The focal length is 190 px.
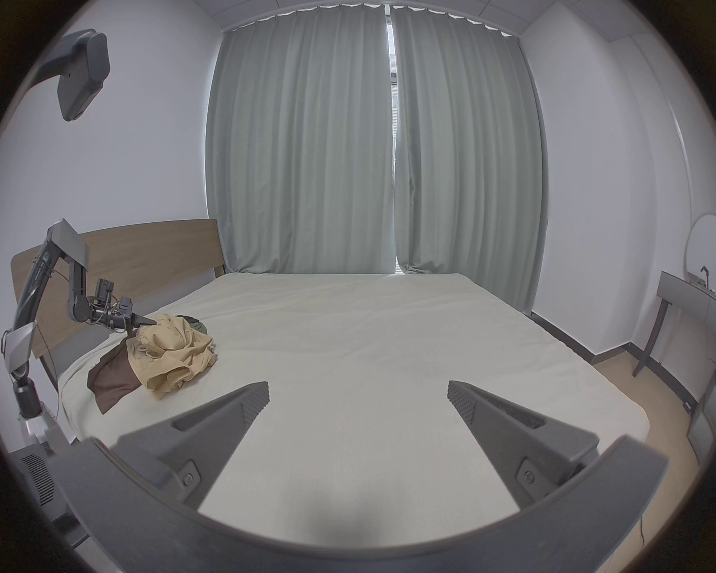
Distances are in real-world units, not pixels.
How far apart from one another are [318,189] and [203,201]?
997 millimetres

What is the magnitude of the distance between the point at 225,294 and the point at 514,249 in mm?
2131

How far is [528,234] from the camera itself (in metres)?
1.251

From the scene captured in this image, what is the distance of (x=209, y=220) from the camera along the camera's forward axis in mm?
1252

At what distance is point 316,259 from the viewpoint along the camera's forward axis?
4.862 ft

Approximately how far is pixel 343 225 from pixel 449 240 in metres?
0.806

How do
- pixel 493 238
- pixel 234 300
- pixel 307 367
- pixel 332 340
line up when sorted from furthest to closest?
pixel 493 238, pixel 234 300, pixel 332 340, pixel 307 367

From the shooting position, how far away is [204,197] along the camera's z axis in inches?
49.68

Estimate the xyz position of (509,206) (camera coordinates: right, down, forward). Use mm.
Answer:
(1186, -627, 1204)

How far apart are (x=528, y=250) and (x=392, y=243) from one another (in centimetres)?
119.1

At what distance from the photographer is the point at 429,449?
273 millimetres

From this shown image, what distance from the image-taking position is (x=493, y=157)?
1097mm

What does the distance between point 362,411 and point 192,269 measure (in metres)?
1.446

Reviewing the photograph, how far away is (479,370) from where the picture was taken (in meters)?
0.454

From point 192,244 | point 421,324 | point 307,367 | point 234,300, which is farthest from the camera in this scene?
point 192,244

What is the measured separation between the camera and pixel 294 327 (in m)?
0.701

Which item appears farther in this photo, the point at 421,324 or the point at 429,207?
the point at 429,207

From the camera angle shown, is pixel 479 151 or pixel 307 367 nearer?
pixel 307 367

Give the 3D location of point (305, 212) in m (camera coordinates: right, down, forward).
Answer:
(-0.383, -0.551, 1.349)

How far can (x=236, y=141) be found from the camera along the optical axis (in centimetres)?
113.4

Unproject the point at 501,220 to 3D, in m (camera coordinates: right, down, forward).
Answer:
(1.122, -0.524, 1.257)

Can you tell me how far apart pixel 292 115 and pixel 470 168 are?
137.2 cm

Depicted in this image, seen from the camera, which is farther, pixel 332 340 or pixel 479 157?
pixel 479 157
